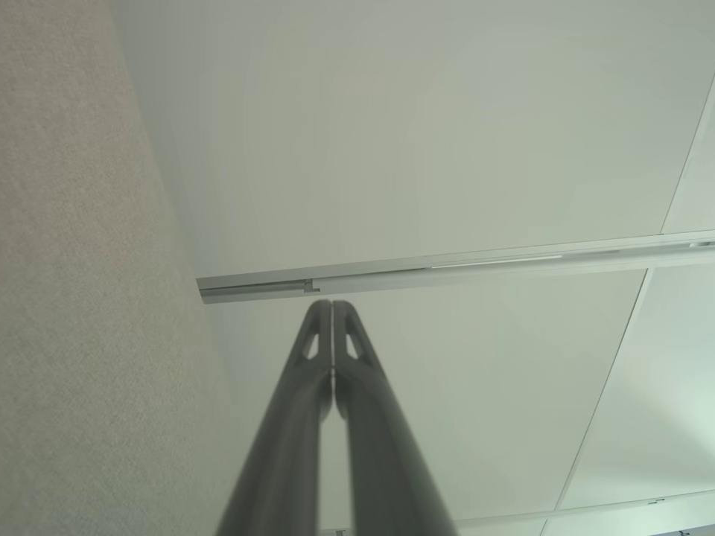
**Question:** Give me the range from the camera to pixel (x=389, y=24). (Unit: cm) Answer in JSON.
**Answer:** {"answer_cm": 58.7}

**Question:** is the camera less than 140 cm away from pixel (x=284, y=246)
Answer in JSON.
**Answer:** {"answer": true}

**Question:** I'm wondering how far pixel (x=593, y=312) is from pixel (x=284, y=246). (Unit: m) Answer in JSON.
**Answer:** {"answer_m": 0.756}

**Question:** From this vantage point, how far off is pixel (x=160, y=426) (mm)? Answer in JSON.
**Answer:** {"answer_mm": 286}

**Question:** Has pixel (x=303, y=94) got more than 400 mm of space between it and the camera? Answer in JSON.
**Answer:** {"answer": true}

